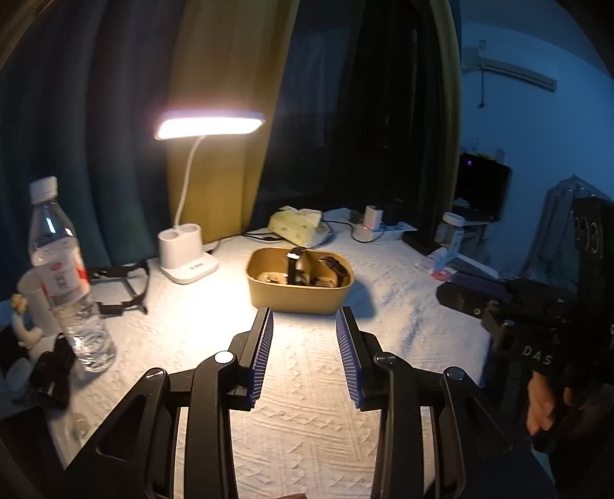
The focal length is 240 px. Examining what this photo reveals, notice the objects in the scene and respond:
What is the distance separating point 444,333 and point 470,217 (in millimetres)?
1307

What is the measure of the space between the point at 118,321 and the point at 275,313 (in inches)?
9.83

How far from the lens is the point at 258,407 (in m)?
0.203

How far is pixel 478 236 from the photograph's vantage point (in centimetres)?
135.6

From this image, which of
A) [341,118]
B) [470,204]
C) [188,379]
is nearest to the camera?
[188,379]

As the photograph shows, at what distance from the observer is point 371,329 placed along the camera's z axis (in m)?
0.329

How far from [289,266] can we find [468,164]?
1.882 metres

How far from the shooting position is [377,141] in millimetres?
1085

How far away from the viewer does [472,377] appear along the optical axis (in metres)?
0.235

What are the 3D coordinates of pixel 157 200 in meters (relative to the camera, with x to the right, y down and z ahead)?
(-0.305, -0.105, 0.414)

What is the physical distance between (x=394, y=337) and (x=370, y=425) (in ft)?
0.477

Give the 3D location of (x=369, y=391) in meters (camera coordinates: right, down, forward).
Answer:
(0.022, 0.047, 0.067)

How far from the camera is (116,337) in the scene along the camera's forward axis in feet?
0.768

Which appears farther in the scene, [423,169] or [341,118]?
[341,118]

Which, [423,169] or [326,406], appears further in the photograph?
[423,169]

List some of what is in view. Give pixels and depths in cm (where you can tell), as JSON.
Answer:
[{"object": "tan rounded tray", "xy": [299, 299], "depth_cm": 33.4}, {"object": "water bottle", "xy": [65, 276]}]

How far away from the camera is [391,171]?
44.23 inches

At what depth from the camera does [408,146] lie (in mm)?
1026
